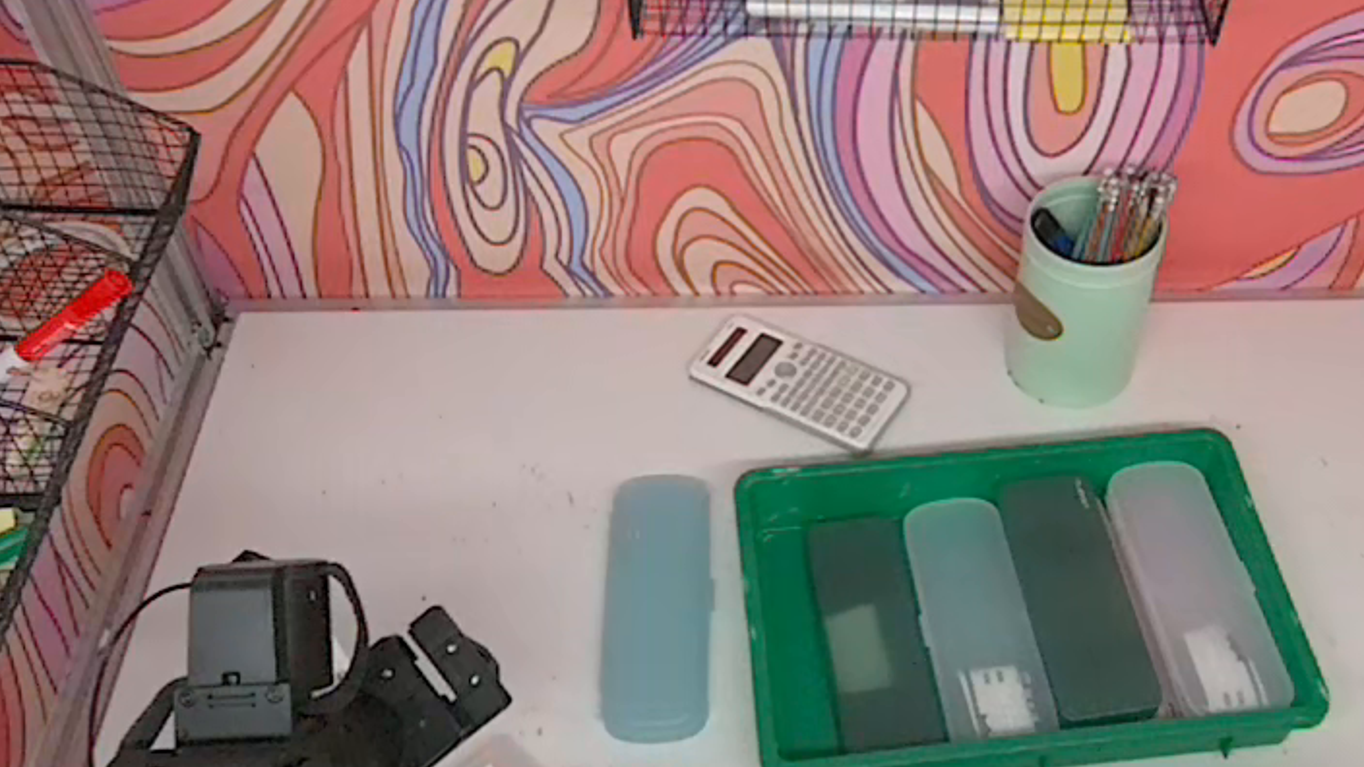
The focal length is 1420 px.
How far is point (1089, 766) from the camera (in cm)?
94.4
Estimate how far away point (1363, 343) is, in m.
1.212
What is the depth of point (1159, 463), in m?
1.071
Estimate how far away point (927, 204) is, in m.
1.197
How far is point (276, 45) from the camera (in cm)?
107.5
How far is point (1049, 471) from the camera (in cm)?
105.5
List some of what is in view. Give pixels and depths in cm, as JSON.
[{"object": "pens in cup", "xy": [1128, 208], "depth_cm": 106.2}, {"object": "pale green pen cup", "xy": [1080, 332], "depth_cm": 109.9}, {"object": "white calculator", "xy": [839, 398], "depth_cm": 115.0}]
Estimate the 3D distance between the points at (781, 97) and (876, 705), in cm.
47.9
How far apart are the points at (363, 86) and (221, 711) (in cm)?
64.3
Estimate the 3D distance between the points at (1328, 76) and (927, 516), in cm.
46.8
